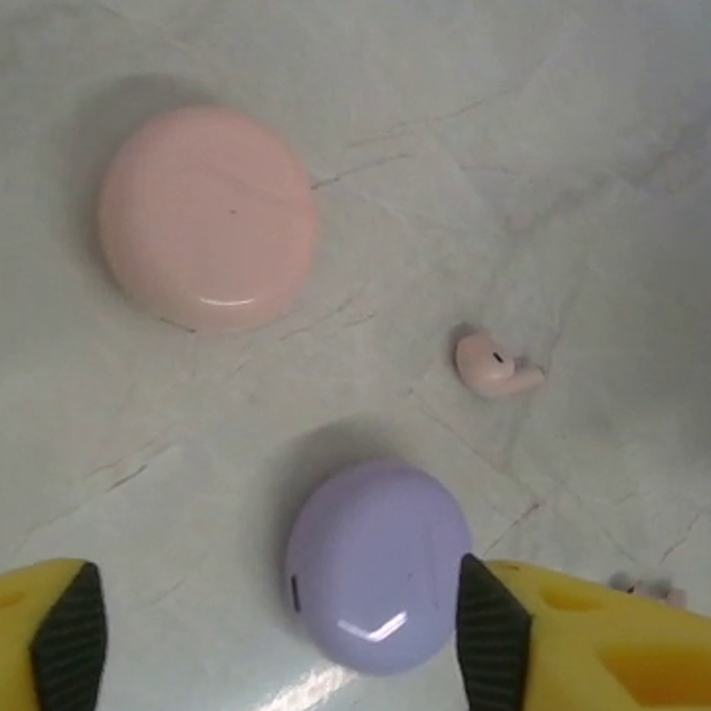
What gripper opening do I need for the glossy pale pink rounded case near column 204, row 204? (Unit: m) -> Approx. 0.048 m
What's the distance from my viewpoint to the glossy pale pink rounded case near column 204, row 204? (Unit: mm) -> Approx. 163 mm
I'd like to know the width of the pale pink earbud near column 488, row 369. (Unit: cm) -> Approx. 1.3 cm
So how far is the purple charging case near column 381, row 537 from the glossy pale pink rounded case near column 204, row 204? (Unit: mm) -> Approx. 85 mm
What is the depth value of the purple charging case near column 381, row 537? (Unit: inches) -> Approx. 7.0 in
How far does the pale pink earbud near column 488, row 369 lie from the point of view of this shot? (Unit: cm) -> Approx. 21.0 cm
